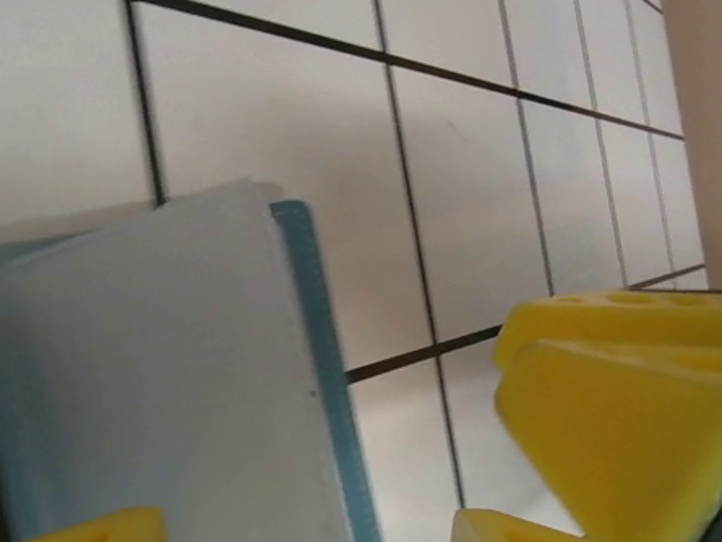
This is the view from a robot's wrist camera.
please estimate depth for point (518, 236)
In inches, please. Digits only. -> 11.0
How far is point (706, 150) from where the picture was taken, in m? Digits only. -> 0.566
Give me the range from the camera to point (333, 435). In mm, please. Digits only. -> 157
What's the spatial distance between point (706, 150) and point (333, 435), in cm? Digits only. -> 52.3
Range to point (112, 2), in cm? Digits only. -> 14.1
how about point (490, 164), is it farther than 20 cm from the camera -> Yep.
